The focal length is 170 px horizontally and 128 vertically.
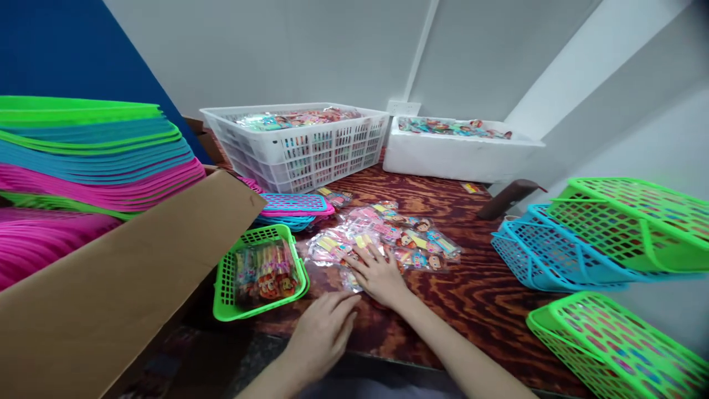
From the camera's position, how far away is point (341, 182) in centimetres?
75.6

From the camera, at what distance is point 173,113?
441 mm

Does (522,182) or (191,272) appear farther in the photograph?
(522,182)

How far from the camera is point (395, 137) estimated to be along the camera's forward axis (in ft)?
2.28

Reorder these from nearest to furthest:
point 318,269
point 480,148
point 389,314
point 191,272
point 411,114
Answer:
point 191,272 → point 389,314 → point 318,269 → point 480,148 → point 411,114

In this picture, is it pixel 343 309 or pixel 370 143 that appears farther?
pixel 370 143

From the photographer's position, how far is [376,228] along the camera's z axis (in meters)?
0.48

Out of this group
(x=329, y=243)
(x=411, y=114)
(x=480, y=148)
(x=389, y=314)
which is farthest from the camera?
(x=411, y=114)

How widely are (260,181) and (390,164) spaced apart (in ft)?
1.84

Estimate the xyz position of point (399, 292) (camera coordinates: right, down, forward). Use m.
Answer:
(0.095, 0.238, 0.330)

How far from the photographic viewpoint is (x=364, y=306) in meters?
0.36

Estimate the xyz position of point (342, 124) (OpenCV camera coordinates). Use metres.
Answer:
(-0.022, -0.328, 0.576)

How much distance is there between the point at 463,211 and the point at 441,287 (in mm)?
385

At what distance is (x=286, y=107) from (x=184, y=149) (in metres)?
0.73

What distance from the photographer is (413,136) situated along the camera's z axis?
0.67m

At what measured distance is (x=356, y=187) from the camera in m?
0.73

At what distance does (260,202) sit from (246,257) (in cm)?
17.2

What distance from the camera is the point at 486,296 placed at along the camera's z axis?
0.39 metres

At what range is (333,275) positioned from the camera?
1.342 feet

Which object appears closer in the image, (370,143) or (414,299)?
(414,299)

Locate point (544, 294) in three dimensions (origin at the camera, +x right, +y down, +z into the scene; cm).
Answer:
(46.8, 30.5, 41.1)

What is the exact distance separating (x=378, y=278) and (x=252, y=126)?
0.62 meters

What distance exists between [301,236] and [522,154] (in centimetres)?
88.4
